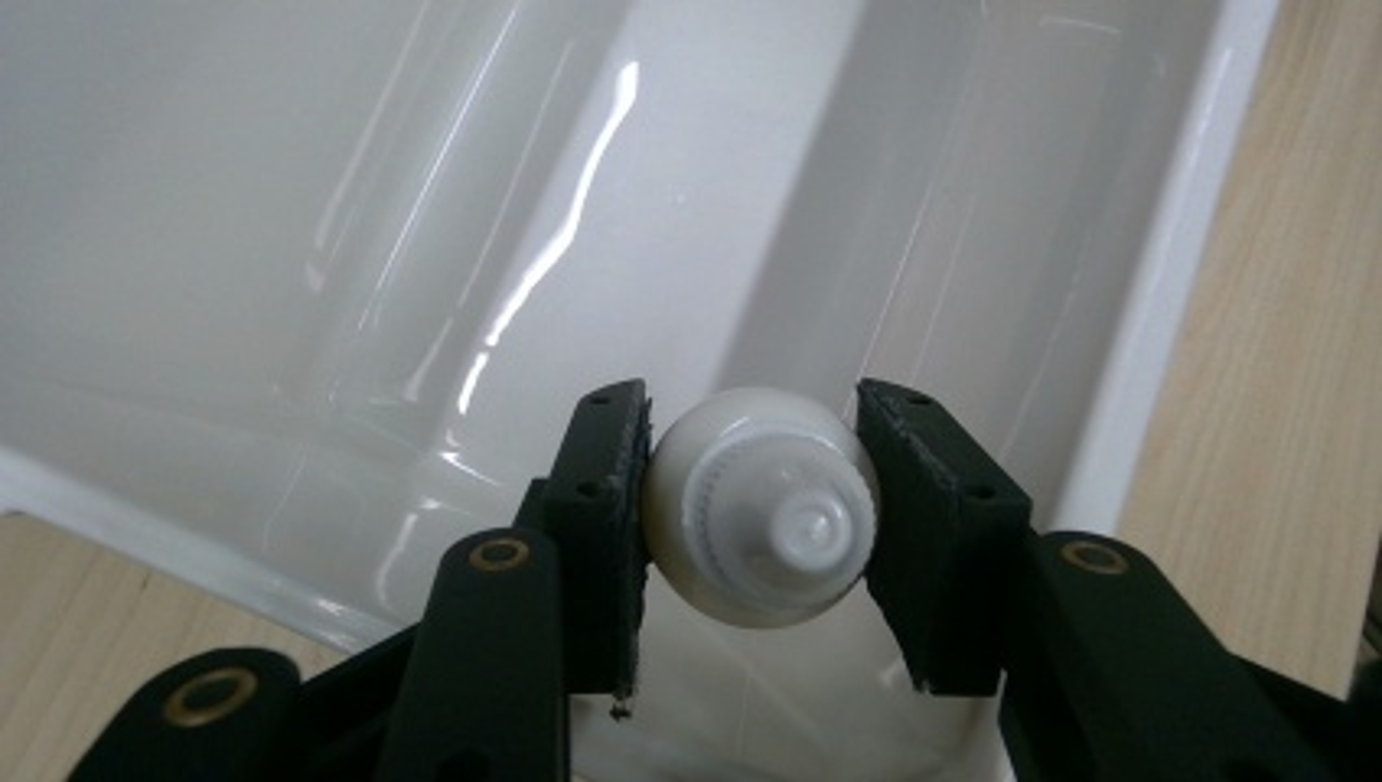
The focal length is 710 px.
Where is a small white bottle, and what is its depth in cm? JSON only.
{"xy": [761, 483], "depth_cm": 8.2}
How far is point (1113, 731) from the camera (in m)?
0.051
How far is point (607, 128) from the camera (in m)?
0.231
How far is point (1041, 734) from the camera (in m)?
0.065
